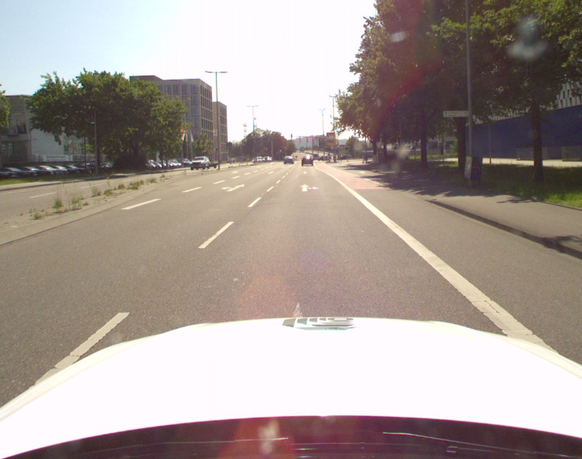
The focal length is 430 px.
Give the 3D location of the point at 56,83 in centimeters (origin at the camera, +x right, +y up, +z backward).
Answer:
(-2368, 1465, -4328)

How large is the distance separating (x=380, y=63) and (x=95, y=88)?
32.1 m

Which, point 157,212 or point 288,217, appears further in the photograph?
point 157,212

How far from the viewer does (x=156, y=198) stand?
1656cm

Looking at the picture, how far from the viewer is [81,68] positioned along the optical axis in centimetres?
4611

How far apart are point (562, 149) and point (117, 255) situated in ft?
145

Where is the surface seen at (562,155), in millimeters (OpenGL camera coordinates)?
(26080, 6895, -39744)

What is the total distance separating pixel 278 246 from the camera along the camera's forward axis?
24.2 ft

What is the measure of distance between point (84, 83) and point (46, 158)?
29.4 metres

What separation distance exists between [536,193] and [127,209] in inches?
472

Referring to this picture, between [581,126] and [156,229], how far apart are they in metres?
40.4

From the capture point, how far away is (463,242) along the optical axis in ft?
24.2

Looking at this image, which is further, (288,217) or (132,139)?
(132,139)

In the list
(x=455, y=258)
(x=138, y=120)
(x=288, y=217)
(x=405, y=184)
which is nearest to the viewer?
(x=455, y=258)

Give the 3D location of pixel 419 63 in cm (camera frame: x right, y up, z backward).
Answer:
(752, 951, -2379)

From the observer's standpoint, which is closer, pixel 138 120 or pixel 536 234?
pixel 536 234

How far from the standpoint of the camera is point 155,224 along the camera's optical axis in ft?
33.5

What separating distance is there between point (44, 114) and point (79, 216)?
38.0 metres

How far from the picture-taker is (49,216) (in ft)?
34.8

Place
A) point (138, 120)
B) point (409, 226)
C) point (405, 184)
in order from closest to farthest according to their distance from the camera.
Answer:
point (409, 226)
point (405, 184)
point (138, 120)

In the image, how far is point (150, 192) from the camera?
754 inches

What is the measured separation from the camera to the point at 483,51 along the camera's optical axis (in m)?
16.7

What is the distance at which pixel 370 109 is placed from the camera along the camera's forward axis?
35.6m
